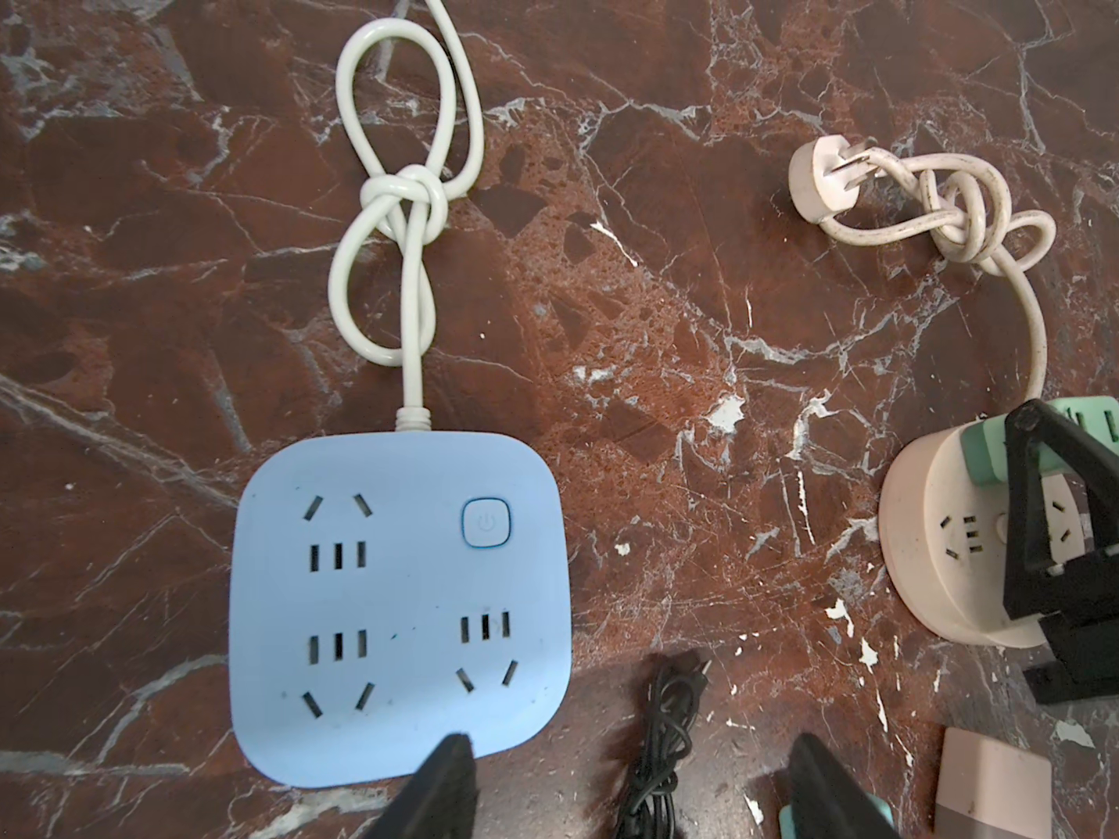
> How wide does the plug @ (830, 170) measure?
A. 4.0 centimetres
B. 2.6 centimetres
A
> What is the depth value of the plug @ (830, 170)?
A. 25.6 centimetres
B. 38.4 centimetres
A
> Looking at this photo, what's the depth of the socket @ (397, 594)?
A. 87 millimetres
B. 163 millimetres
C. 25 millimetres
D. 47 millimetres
B
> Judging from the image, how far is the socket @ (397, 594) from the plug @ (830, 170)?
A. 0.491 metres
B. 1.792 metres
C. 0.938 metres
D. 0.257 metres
D
